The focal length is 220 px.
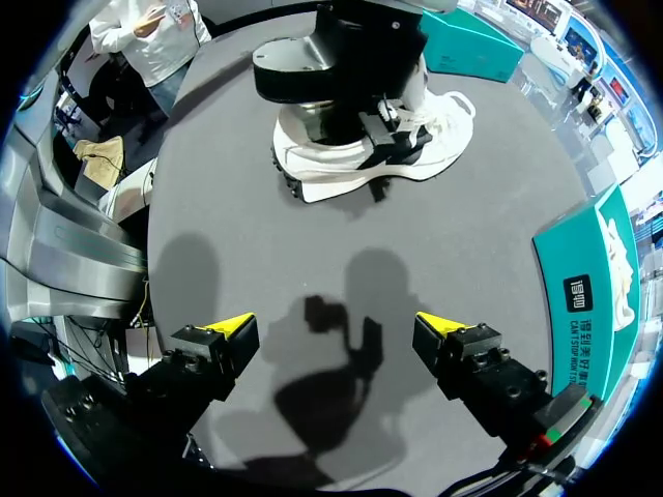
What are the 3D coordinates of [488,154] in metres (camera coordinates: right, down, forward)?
(0.263, -0.146, 0.293)

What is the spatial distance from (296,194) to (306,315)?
0.148 meters

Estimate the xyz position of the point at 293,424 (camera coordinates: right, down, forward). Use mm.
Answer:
(-53, 231, 197)

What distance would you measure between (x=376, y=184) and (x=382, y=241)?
0.077 metres

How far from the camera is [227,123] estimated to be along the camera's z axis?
324 millimetres

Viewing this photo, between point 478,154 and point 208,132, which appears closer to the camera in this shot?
point 478,154

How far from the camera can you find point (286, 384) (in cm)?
21.4

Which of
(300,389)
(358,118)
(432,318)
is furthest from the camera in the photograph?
(300,389)

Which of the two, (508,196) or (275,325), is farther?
(508,196)

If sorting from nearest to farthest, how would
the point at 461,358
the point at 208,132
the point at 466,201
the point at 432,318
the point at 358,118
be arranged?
the point at 461,358
the point at 432,318
the point at 358,118
the point at 466,201
the point at 208,132

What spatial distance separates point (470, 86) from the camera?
0.348 metres

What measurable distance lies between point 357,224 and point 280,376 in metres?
0.209

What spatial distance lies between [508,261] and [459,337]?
266 mm

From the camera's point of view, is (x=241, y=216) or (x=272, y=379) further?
(x=241, y=216)

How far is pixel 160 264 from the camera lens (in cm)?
25.7

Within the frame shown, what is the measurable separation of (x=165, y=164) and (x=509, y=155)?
65.1cm

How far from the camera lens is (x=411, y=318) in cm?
23.3

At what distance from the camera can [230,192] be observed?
0.931 feet

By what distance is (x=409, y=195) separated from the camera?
0.274 metres

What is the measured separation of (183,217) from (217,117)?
0.210 m

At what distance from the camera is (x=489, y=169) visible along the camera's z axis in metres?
0.284

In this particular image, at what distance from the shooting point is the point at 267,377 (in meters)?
0.217

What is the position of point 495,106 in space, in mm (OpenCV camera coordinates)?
(364, -304, 332)
